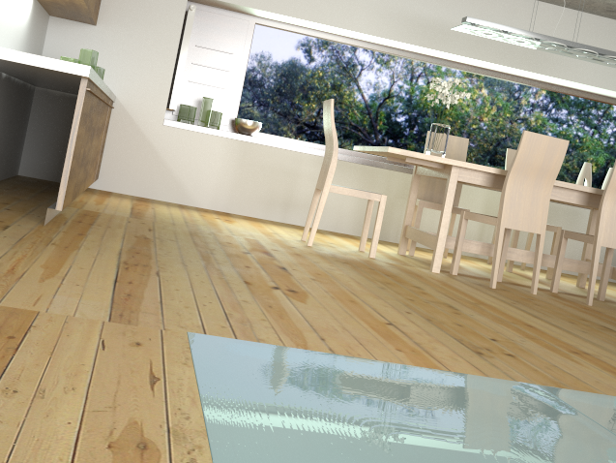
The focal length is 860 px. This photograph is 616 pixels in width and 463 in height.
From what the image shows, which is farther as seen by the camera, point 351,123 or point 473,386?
point 351,123

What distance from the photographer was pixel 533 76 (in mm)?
8057

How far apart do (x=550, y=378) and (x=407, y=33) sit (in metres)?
5.23

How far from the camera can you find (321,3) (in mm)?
7423

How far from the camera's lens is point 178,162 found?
7353mm

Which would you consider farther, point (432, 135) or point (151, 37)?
point (151, 37)

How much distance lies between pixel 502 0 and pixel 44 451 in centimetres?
712

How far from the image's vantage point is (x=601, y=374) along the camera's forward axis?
3144 millimetres

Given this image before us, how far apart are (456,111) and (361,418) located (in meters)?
6.56

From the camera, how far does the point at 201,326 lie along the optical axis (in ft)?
8.60

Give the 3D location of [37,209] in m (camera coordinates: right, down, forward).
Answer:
(-1.53, -0.13, 4.87)

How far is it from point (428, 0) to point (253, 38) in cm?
163

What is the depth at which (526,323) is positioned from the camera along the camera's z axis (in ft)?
13.5

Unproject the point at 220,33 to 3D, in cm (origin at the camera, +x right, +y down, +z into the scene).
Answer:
(-79, -179, 766)

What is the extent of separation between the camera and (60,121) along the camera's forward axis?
7.14 metres

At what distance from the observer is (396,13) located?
24.8 ft

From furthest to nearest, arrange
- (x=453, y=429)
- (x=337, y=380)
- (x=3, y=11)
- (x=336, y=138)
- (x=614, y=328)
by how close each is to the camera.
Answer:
1. (x=336, y=138)
2. (x=3, y=11)
3. (x=614, y=328)
4. (x=337, y=380)
5. (x=453, y=429)

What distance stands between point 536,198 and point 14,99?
372 centimetres

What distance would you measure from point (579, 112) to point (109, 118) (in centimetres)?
456

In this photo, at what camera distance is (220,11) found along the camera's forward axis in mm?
7661

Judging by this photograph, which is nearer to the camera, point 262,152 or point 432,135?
point 432,135

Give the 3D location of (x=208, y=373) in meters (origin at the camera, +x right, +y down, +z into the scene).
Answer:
(-0.24, 0.34, 2.11)

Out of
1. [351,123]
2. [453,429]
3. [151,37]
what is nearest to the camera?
[453,429]
